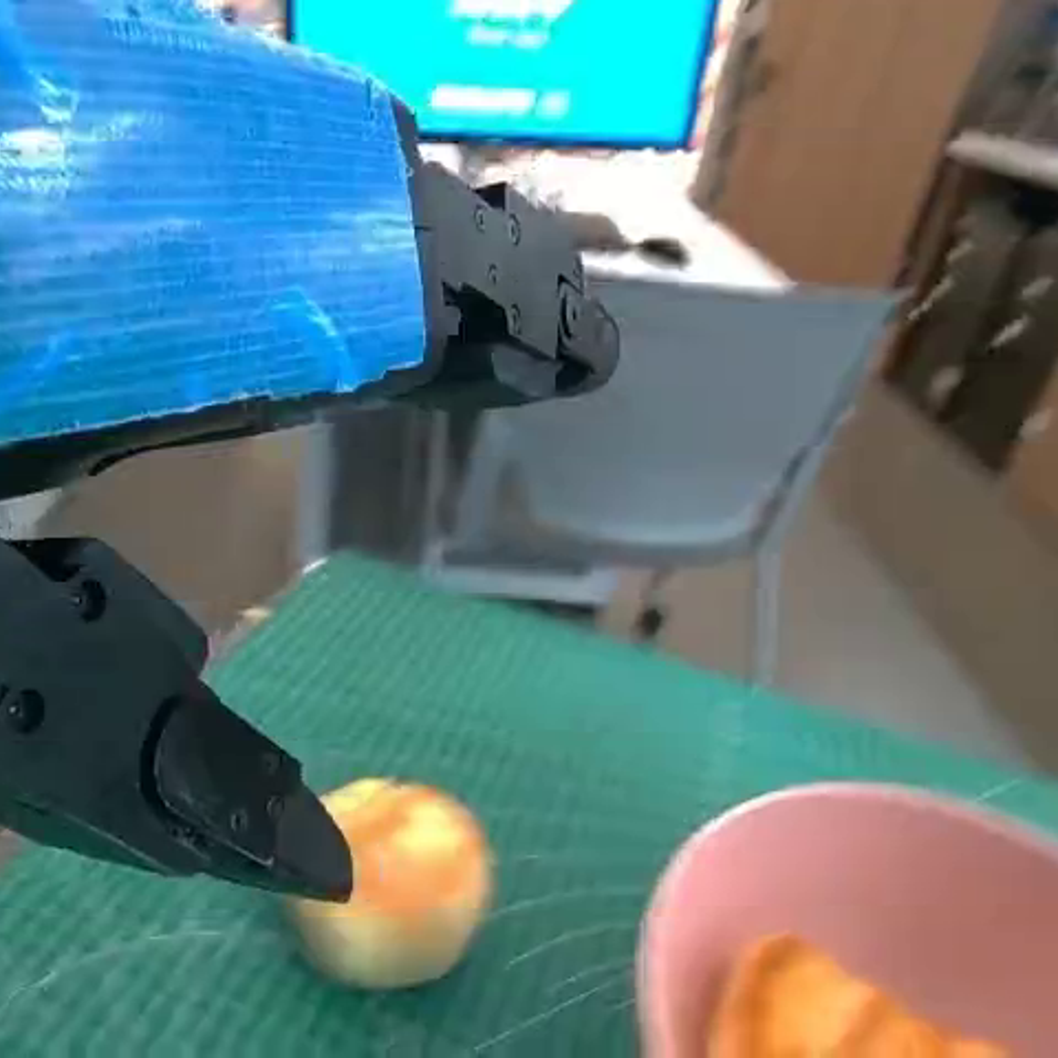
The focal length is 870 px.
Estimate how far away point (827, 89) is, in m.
3.10
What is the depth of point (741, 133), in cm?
338.8
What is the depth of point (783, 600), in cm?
179.9
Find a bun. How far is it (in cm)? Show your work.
Position in the image: (391, 884)
Opposite edges: (360, 987), (428, 786)
Span in pixels = sqrt((428 - 360)^2 + (987 - 786)^2) = 212 px
Real span: about 7.4 cm
Depth = focal length * real span / span in pixels = 870 * 7.4 / 212 = 30.4 cm
